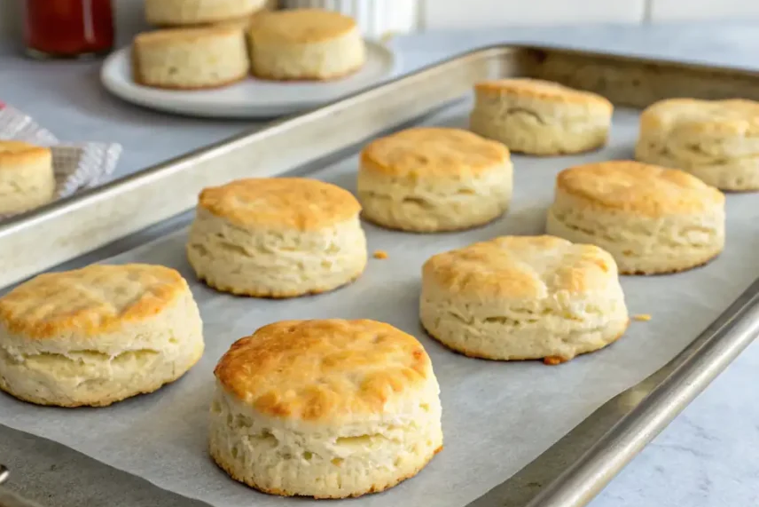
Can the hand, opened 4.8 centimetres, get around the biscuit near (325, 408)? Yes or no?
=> no
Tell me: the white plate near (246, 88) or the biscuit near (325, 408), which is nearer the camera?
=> From the camera's viewpoint, the closer of the white plate near (246, 88) and the biscuit near (325, 408) is the biscuit.
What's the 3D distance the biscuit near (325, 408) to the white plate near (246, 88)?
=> Measured point to point, the biscuit near (325, 408) and the white plate near (246, 88) are 46 centimetres apart.
